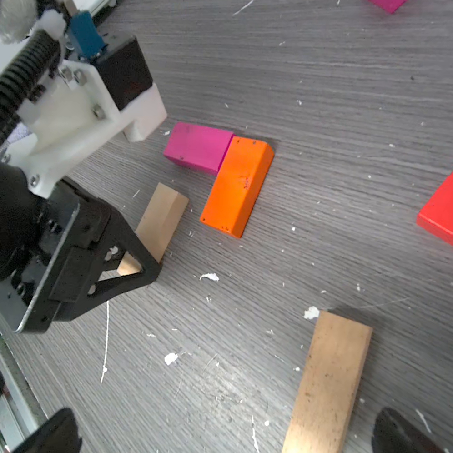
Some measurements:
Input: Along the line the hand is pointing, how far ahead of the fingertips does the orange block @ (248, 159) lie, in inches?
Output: 5.5 in
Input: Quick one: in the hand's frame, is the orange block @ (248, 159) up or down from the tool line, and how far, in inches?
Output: 1.8 in up
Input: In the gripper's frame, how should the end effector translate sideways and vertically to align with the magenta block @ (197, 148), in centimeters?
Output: 2.7 cm left, then 4.8 cm up
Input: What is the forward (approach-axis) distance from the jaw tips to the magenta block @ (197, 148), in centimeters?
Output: 17.1 cm
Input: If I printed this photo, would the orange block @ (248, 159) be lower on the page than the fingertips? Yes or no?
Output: no
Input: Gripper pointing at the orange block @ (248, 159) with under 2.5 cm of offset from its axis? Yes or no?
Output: no
